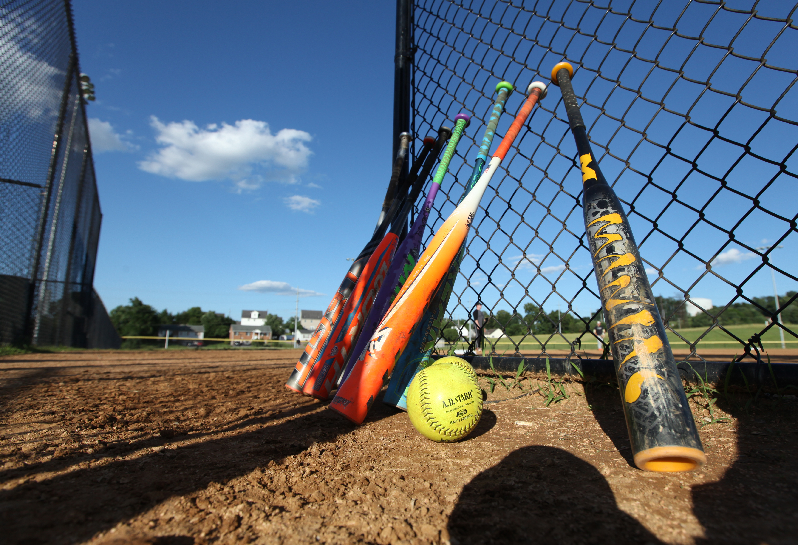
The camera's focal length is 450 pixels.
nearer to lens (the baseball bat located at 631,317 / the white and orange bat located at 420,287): The baseball bat.
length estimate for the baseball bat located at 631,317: 27.2 inches.
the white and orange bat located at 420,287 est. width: 2.6 inches.
